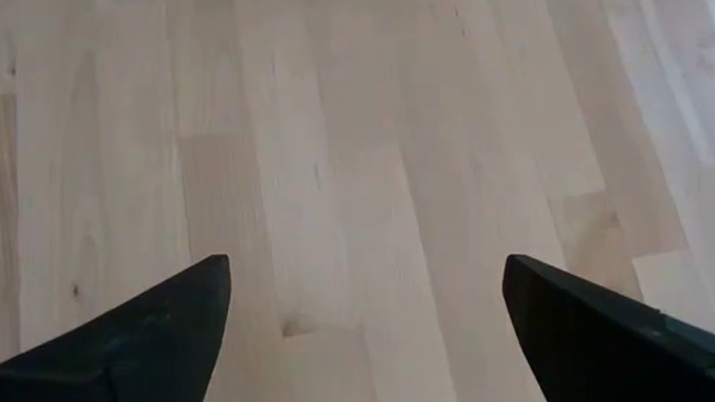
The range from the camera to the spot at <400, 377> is 0.266 meters.
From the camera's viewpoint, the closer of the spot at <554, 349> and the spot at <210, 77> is the spot at <554, 349>.
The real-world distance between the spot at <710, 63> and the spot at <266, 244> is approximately 0.367 meters.
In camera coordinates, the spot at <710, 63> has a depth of 0.371 meters.
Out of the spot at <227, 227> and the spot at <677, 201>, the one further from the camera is the spot at <677, 201>.
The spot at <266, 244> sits 0.270 meters from the camera.
